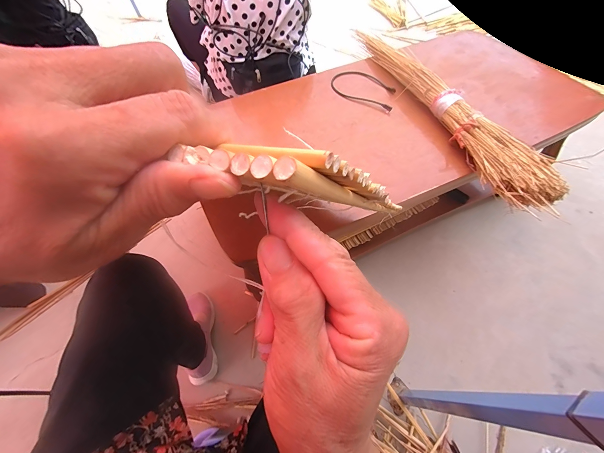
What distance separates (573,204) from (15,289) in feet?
6.614

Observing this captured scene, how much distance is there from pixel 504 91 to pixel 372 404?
1008 millimetres

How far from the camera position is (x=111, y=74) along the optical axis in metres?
0.090

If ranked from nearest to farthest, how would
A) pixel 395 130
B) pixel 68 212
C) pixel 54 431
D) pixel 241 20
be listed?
pixel 68 212
pixel 54 431
pixel 395 130
pixel 241 20

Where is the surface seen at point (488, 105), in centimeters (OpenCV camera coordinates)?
(54.7, -35.6, 75.0)

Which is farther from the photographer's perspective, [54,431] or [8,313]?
[8,313]

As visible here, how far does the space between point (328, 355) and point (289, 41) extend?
104.1 centimetres

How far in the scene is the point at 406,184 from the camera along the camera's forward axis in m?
0.597

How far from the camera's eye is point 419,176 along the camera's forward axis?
0.611 m

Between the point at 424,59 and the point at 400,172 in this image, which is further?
the point at 424,59

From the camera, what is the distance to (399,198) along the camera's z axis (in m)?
0.575

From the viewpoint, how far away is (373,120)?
74.9 cm

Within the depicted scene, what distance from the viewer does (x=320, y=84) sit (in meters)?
0.856

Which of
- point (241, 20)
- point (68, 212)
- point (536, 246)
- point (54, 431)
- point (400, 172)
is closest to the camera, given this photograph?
point (68, 212)

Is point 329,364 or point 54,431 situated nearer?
point 329,364

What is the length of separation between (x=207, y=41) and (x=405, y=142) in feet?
2.504

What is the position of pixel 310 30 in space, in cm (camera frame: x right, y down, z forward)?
(6.6, -142.4, 186.5)

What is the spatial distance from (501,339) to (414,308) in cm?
24.1

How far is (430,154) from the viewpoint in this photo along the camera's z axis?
0.658 meters

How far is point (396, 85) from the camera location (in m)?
0.816

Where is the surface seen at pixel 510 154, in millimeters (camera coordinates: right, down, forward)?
(447, -153, 546)

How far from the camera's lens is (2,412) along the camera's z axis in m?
0.727

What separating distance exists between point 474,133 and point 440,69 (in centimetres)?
38.3
